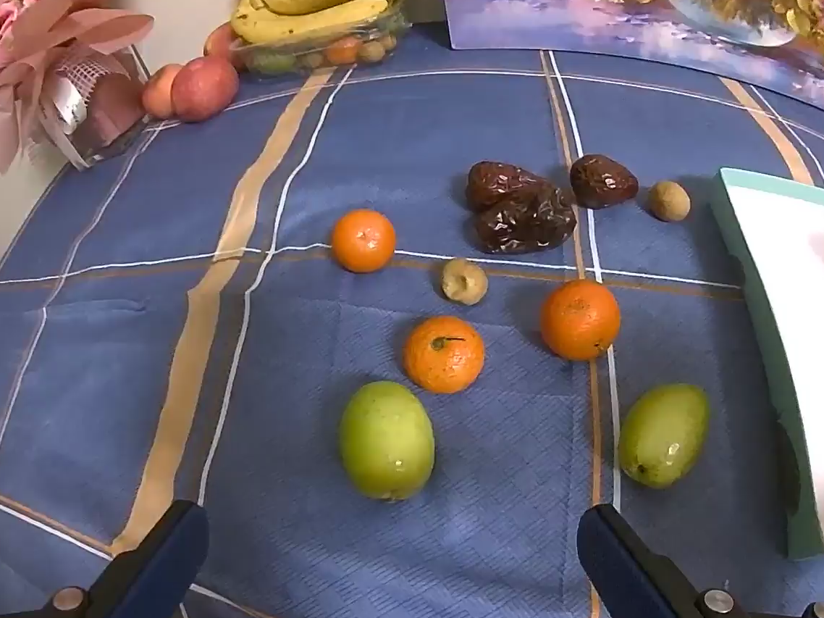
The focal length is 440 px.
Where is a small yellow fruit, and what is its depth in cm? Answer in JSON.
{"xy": [463, 283], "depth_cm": 21.6}
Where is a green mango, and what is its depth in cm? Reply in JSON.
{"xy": [665, 427], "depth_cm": 14.8}
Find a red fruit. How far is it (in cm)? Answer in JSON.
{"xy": [206, 83], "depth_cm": 35.6}
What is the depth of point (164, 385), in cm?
24.4
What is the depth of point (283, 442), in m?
0.213
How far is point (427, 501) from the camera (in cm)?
18.7
